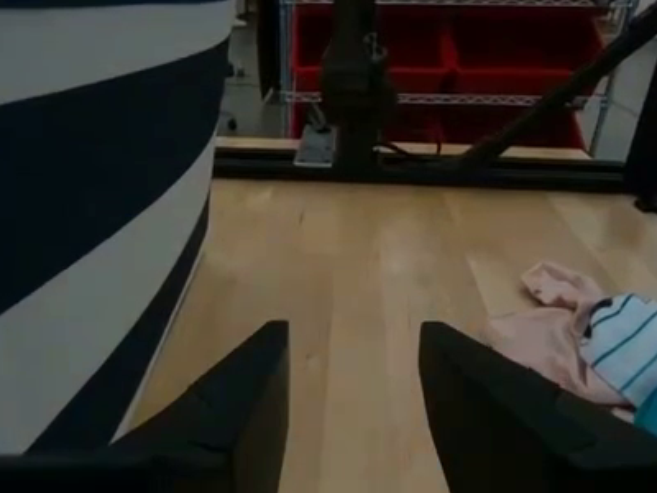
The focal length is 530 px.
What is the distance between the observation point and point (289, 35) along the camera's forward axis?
1.929m

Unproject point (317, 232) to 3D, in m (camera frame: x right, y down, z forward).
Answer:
(-0.012, -0.015, 0.568)

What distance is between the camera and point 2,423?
0.181 metres

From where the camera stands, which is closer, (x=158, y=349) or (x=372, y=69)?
(x=158, y=349)

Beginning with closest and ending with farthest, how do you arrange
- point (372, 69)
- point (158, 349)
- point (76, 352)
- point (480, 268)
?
point (76, 352) → point (158, 349) → point (480, 268) → point (372, 69)

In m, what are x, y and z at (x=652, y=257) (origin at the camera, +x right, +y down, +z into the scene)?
(0.324, 0.011, 0.540)

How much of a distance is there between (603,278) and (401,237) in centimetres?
19.3

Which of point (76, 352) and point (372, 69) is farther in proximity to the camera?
point (372, 69)

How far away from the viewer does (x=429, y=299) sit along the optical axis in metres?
0.461

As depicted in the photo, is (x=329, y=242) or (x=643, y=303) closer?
(x=643, y=303)

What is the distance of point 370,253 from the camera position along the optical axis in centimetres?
53.0

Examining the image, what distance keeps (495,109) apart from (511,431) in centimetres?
200.7

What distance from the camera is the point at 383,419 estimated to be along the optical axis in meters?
0.337

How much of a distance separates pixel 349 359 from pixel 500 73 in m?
1.746

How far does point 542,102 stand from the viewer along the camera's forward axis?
66.1cm

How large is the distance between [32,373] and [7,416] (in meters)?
0.016

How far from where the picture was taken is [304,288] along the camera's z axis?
0.471 m

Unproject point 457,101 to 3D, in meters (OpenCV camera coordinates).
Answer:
(0.457, -0.517, 1.914)

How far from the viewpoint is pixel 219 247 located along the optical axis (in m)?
0.533

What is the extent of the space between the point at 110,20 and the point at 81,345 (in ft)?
0.429

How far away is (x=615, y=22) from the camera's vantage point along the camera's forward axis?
183.9cm

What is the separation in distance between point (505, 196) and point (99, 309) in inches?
21.66

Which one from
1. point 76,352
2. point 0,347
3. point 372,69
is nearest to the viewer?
point 0,347
